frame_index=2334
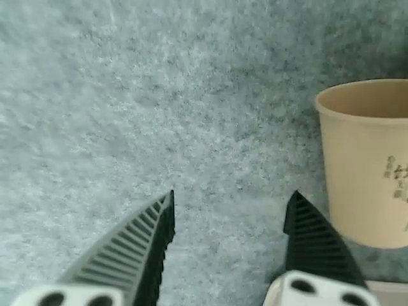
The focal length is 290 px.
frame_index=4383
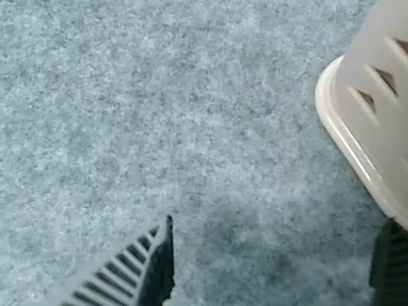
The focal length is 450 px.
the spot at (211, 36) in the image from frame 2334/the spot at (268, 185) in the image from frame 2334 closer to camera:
The spot at (211, 36) in the image from frame 2334.
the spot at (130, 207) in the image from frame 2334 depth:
0.217 meters.
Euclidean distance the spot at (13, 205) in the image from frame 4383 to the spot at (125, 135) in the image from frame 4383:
0.040 meters.
